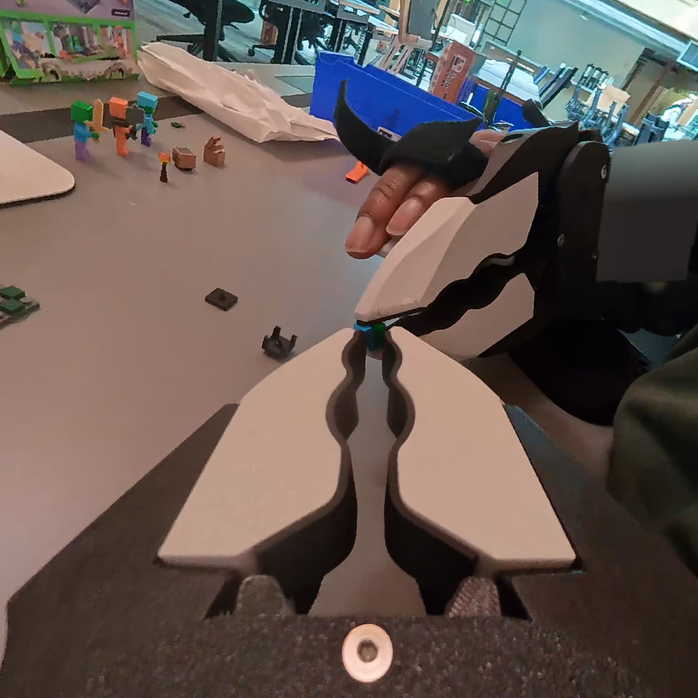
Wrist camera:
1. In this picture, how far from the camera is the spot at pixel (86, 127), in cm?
Roughly 36.6 centimetres
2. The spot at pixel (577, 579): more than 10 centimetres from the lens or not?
No
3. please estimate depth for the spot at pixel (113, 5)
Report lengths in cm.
Roughly 51.7 centimetres
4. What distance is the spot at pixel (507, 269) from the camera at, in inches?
Roughly 7.0 inches
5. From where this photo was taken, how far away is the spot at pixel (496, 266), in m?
Roughly 0.180 metres
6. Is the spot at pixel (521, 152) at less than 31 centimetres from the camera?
Yes
